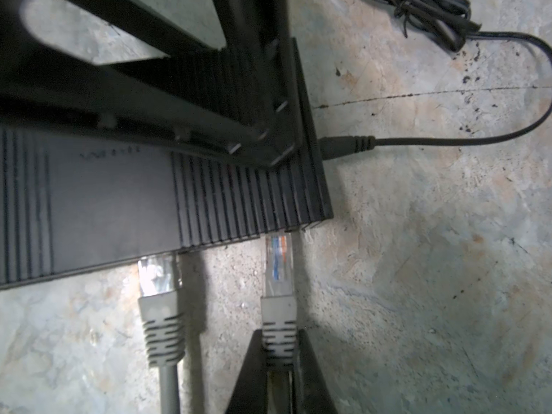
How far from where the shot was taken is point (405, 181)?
0.114 metres

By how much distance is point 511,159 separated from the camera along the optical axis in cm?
11.9

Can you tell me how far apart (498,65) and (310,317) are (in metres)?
0.156

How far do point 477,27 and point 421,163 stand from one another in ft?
0.219

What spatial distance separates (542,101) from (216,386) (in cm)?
20.3

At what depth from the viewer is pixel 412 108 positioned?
11.9cm

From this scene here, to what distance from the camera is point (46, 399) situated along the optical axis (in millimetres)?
93

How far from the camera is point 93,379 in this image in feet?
0.312

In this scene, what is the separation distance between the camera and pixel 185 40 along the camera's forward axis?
96 mm

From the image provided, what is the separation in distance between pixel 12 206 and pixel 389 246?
139 mm

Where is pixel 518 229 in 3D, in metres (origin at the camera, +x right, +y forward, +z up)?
(0.115, 0.114, -0.010)

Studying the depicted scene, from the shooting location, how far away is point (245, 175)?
0.084 meters

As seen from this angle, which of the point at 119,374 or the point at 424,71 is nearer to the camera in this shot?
the point at 119,374

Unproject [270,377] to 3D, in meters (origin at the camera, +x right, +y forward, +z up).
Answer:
(-0.001, 0.070, -0.045)

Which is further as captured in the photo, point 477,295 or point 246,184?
point 477,295

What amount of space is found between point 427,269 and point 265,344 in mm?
77

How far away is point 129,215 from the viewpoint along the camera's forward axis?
0.266 feet

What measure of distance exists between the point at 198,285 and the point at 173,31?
0.310 ft

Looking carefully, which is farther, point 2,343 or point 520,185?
point 520,185

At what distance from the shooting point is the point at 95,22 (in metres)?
0.117

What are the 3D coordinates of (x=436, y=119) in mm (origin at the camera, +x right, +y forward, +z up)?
(80, 119, 41)
